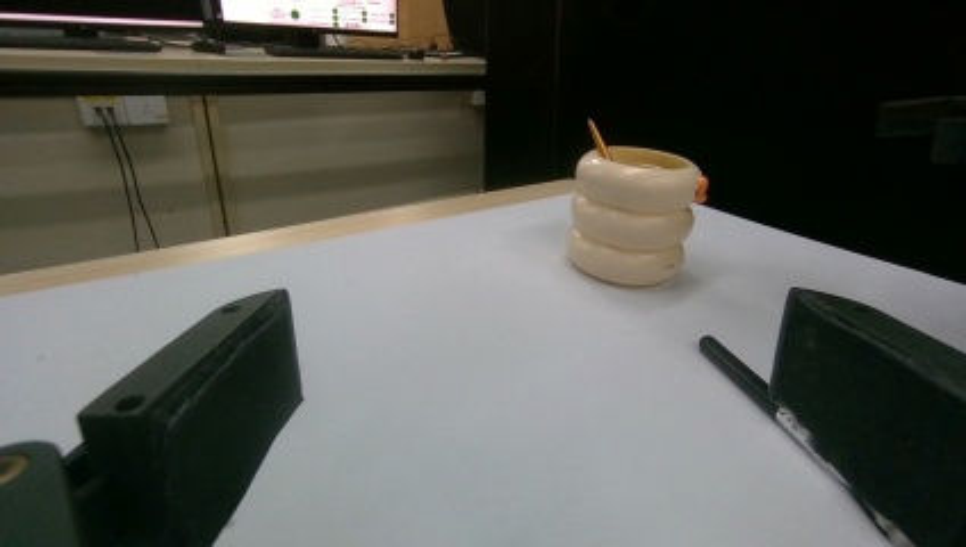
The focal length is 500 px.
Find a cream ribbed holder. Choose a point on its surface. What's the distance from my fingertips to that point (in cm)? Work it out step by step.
Where the fingertips would meet: at (525, 306), depth: about 11.4 cm
Cream ribbed holder: at (632, 213), depth: about 38.4 cm
Ahead = object depth - fingertip depth = 38.4 - 11.4 = 27.0 cm
Right of the fingertips: about 10.6 cm
Down from the fingertips: about -5.5 cm
Total distance = sqrt(ahead^2 + right^2 + down^2) = sqrt(27.0^2 + 10.6^2 + (-5.5)^2) = 29.5 cm
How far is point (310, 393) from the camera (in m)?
0.27
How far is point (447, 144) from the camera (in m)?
1.88
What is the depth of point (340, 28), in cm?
170.7
